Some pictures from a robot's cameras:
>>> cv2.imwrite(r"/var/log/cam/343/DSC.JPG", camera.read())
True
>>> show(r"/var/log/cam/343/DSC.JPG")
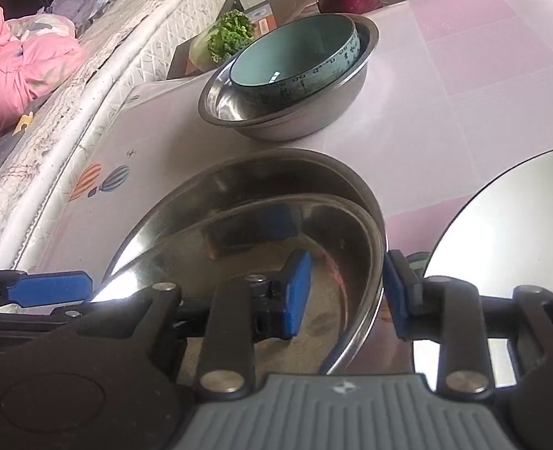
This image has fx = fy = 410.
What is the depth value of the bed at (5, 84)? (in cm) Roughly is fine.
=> 71 centimetres
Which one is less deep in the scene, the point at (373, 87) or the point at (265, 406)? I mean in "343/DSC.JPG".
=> the point at (265, 406)
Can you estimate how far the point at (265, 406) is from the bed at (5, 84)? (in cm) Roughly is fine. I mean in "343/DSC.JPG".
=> 92 centimetres
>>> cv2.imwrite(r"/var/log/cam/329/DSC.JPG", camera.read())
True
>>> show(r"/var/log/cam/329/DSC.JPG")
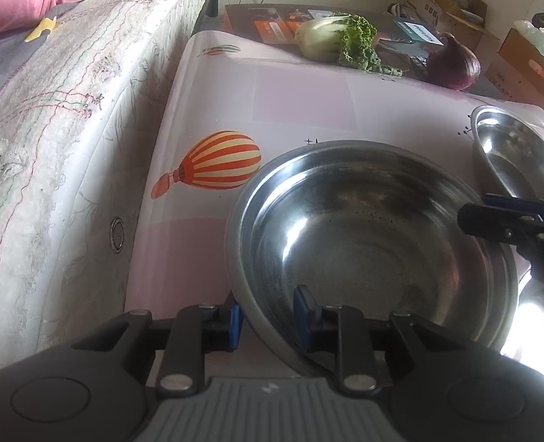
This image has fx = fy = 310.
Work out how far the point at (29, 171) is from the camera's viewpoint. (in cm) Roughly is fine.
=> 16 centimetres
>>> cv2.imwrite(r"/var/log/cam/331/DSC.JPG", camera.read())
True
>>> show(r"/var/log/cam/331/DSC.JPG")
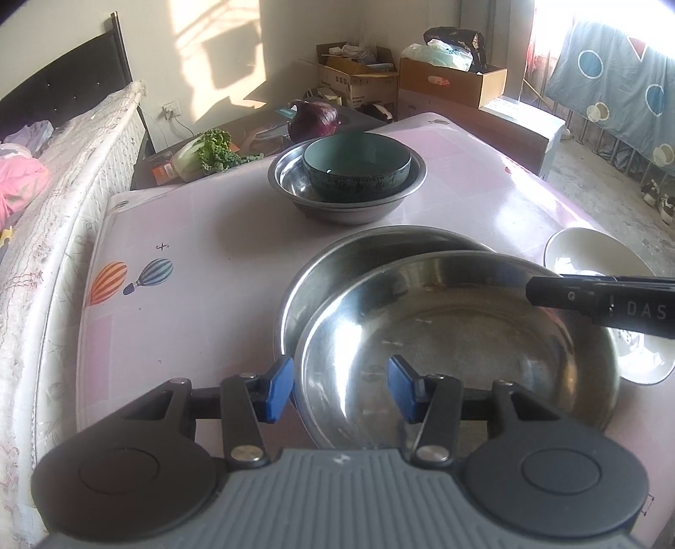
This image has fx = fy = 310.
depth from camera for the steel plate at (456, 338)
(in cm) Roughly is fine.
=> 19 centimetres
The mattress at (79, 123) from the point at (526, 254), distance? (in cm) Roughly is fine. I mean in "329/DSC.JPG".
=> 32 centimetres
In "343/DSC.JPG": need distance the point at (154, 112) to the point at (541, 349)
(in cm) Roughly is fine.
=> 54 centimetres
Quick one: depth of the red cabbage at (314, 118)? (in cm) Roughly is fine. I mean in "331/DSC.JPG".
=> 52 centimetres
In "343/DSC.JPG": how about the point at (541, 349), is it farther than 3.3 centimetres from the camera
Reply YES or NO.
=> YES
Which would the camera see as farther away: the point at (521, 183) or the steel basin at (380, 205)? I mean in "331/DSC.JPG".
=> the point at (521, 183)
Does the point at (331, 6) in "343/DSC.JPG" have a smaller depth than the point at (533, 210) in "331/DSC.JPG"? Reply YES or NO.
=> NO
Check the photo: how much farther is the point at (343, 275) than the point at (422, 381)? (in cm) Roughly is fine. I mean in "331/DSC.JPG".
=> 14 centimetres
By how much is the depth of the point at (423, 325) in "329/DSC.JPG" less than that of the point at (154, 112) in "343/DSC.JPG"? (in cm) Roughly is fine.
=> 44 centimetres
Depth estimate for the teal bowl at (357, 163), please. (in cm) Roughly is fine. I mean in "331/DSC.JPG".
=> 35 centimetres
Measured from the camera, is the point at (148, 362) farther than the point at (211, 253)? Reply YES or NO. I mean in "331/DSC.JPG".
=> NO
